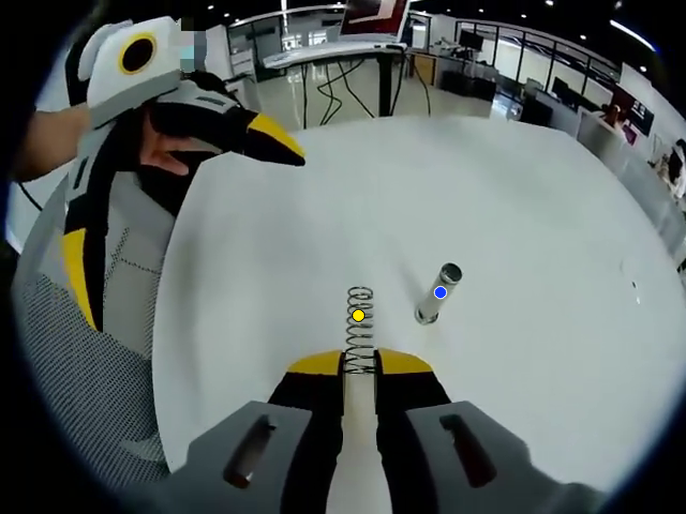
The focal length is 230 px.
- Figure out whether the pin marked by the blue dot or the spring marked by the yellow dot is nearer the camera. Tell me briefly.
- The pin, it seems.
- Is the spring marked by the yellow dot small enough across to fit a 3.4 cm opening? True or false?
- True.
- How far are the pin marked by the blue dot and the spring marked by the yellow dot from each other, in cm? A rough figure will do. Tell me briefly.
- Looks like 6 cm.
